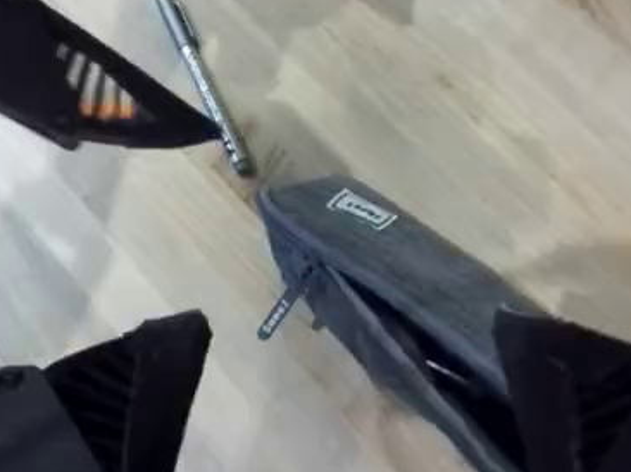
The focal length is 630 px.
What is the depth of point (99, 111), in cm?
24.6
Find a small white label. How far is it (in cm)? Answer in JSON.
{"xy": [349, 204], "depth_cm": 36.0}
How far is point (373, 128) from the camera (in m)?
0.400
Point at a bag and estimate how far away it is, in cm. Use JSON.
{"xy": [406, 298], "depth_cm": 29.7}
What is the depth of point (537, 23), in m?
0.369
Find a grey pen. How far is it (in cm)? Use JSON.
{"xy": [185, 38], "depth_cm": 43.2}
